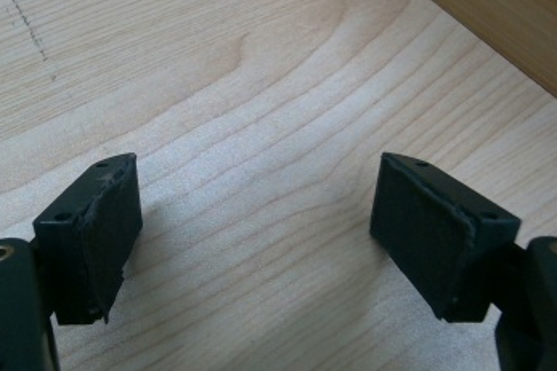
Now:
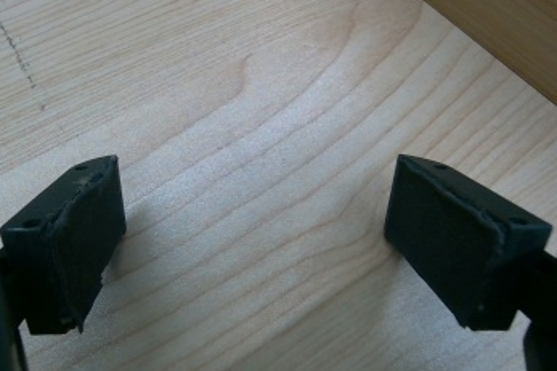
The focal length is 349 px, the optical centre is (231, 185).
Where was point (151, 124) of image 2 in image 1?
[154, 94]
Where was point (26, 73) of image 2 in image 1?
[39, 47]
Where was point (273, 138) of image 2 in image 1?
[267, 108]
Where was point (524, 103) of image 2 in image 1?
[505, 79]
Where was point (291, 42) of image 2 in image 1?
[286, 23]
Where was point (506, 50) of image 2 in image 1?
[490, 31]
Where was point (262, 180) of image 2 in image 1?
[255, 144]
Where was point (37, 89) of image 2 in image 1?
[49, 61]
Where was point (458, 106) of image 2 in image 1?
[442, 82]
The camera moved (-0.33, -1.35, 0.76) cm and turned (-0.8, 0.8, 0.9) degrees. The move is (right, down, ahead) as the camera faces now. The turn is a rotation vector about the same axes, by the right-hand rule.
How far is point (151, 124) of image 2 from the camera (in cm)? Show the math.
Match in image 1: (154, 94)
Lens distortion: small
Without the rotation = (154, 94) rotated by (0.8, -0.8, -0.9) degrees = (147, 90)
Parallax in y = 90 − 124 = -34 px
Pixels from centre = 90 − 185 = -95 px
Depth = (focal length × move down − pixels from centre × move ahead) ÷ parallax = (349 × (-1.35) − (-95) × 0.76) ÷ (-34) = (-471.15 − (-72.2)) ÷ (-34) = -398.95 ÷ (-34) = 11.7 cm
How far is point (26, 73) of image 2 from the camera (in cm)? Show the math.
Match in image 1: (39, 47)
Lens distortion: small
Without the rotation = (39, 47) rotated by (0.8, -0.8, -0.9) degrees = (29, 43)
Parallax in y = 43 − 73 = -30 px
Pixels from centre = 43 − 185 = -142 px
Depth = (focal length × move down − pixels from centre × move ahead) ÷ parallax = (349 × (-1.35) − (-142) × 0.76) ÷ (-30) = (-471.15 − (-107.92)) ÷ (-30) = -363.23 ÷ (-30) = 12.1 cm
